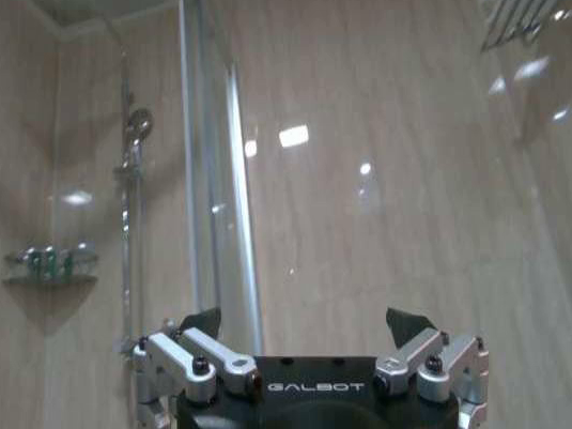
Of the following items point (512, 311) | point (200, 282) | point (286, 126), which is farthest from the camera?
point (286, 126)

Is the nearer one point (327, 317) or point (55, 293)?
point (327, 317)

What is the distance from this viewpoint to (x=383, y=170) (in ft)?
3.495

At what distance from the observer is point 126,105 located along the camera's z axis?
1243mm

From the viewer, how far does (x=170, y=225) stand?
1.151 metres

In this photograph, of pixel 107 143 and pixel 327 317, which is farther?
pixel 107 143

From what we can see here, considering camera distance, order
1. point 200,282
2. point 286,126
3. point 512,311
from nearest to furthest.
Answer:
point 200,282, point 512,311, point 286,126

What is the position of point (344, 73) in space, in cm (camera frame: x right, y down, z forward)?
(19.7, -35.5, 115.5)

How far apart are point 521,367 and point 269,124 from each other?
0.871m

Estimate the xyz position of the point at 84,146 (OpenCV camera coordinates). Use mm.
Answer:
(-720, -184, 1236)

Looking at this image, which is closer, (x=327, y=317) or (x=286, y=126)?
(x=327, y=317)

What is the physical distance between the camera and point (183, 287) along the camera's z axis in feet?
3.591

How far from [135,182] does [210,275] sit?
56.6 cm

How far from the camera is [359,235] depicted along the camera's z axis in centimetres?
103.5

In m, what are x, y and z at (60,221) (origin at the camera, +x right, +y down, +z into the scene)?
(-0.785, 0.019, 1.204)

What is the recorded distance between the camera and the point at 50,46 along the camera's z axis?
130.4 centimetres

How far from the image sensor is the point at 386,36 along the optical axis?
3.813 ft

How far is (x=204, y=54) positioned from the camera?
0.904 m

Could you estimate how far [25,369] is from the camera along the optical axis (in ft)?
3.423

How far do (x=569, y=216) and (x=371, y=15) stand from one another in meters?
0.741

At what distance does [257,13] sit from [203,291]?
0.841 meters

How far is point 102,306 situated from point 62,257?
17.1 cm

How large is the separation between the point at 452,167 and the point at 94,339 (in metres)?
1.177
